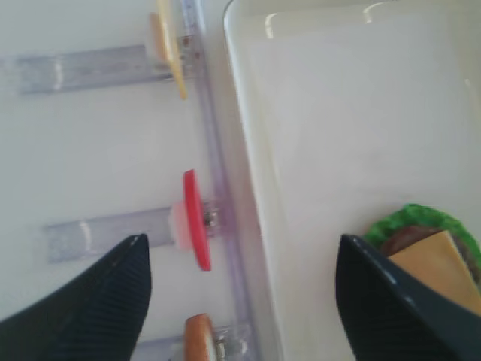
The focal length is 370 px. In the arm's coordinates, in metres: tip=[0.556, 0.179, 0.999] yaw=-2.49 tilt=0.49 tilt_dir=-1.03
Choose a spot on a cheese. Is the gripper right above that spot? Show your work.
Cheese: at (433, 259)
Going straight down, the gripper lands at: (226, 222)
Gap right in the image ≈ 0.164 m
Gap up in the image ≈ -0.029 m
Image right, in the arm's axes = (cos(yaw), sin(yaw)) = (cos(-2.49), sin(-2.49)) = (-0.795, -0.606)
Image up, in the arm's axes = (-sin(yaw), cos(yaw)) = (0.606, -0.795)
Move = gap right · image right + gap up · image up = 0.164 · (-0.795, -0.606) + (-0.029) · (0.606, -0.795) = (-0.148, -0.076) m
Target = tip + move = (0.556, 0.179) + (-0.148, -0.076) = (0.408, 0.103) m
Distance to move = √((-0.148)² + (-0.076)²) = 0.166 m
Lined up (within 0.02 m)? 0.166 ≥ 0.02, so no
